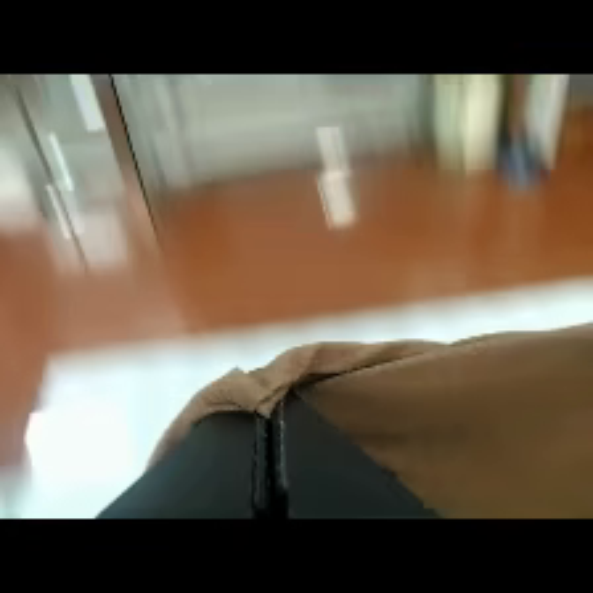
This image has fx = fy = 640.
Q1. Could you estimate how far pixel column 51, row 390 is from the camera, in mm? Digits only.
A1. 959

Q2. Quick one: depth of pixel column 30, row 480, in mm? Digits only.
A2. 847

Q3. How far into the scene is pixel column 356, row 332, counting from the camera, in mm? Digits only.
A3. 970

Q4. Let me check the distance from pixel column 430, row 313 to pixel column 152, row 358. I need it in mm. Digits only.
A4. 434

